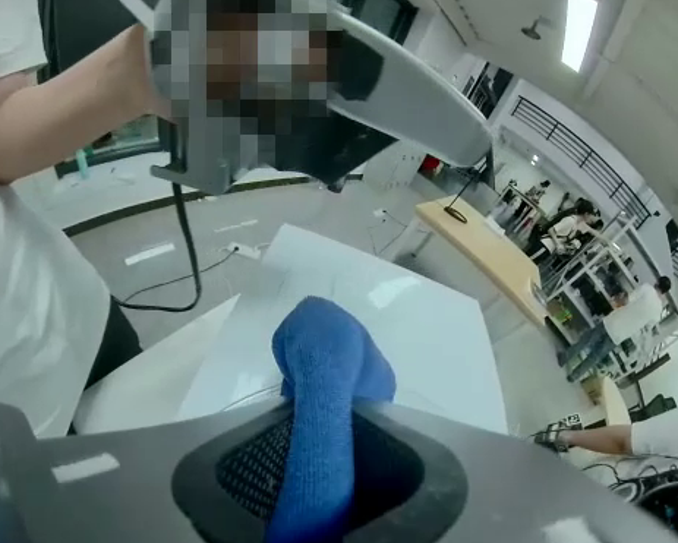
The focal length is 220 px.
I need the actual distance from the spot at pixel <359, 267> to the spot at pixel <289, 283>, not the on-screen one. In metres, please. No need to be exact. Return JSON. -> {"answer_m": 0.09}
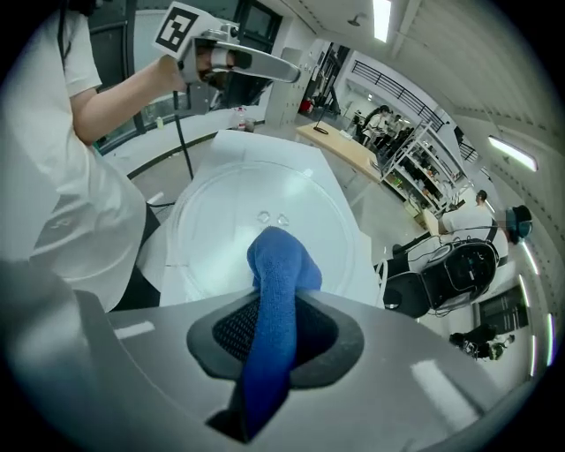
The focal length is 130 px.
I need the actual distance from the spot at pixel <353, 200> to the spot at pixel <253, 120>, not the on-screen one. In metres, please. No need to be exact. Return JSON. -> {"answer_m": 2.26}
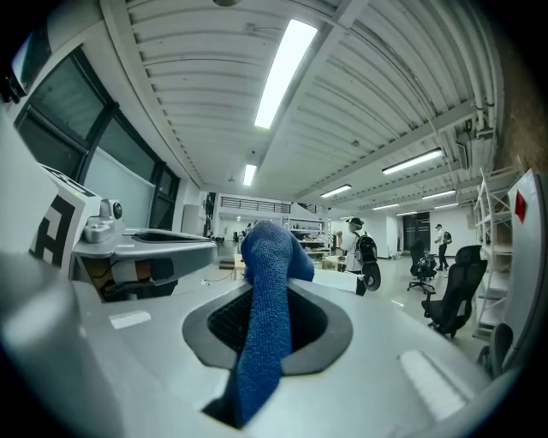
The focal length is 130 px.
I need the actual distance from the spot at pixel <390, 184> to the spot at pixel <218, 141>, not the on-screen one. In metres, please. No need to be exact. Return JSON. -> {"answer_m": 4.52}
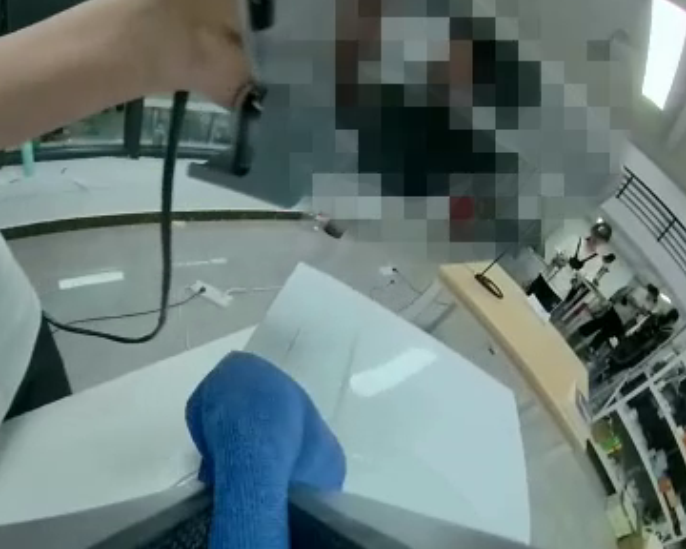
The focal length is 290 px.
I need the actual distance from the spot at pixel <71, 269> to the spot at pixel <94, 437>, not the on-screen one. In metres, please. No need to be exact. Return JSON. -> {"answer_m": 1.50}
